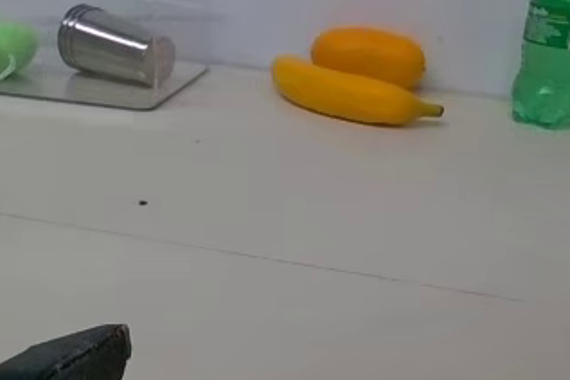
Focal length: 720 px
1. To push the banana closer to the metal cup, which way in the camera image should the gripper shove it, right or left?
left
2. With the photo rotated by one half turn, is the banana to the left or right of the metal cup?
left
